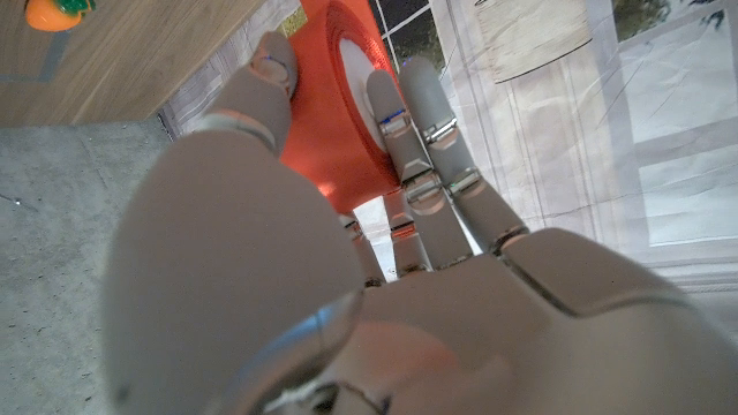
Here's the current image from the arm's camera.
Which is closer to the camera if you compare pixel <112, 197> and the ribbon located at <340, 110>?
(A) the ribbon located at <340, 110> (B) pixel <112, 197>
(A)
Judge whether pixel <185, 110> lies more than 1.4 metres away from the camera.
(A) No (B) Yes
(A)
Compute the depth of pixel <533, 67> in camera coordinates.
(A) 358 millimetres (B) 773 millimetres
(A)
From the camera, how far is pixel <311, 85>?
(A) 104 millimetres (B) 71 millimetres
(A)
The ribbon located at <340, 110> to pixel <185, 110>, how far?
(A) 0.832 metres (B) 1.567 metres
(A)
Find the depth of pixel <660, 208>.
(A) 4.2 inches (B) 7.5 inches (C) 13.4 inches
(C)
